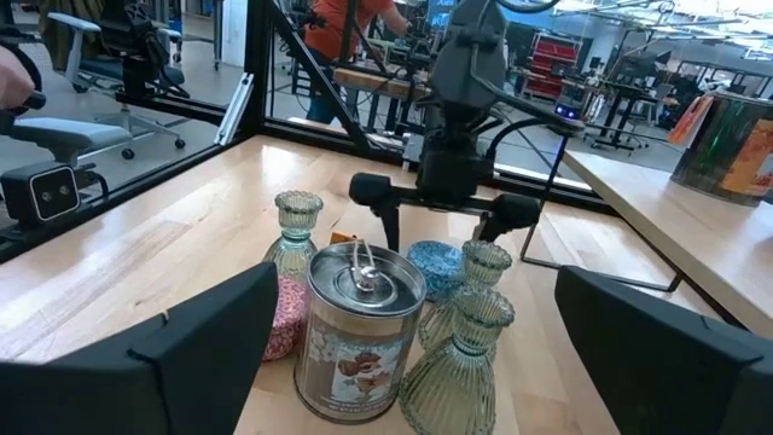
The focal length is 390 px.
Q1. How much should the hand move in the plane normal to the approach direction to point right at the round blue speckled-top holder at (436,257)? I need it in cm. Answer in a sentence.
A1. The alignment correction needed for the round blue speckled-top holder at (436,257) in gripper coordinates is 4.1cm to the right and 11.9cm down.

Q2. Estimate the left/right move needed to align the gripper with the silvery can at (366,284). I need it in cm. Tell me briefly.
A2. For the silvery can at (366,284): 2.1cm to the left.

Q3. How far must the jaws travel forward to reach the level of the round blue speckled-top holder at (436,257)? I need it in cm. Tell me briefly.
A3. About 25.7cm along the axis.

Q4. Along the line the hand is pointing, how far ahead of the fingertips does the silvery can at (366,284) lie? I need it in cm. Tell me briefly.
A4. 10.5cm or so.

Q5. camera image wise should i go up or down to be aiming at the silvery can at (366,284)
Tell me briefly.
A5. In the picture, down.

